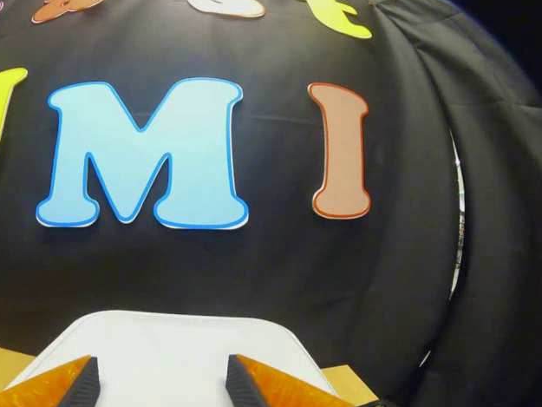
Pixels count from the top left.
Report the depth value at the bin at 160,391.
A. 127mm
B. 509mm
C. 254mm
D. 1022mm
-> A
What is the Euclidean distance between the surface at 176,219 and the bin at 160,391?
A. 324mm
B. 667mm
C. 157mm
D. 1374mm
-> A
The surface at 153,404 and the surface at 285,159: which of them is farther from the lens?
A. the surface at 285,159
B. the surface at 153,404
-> A
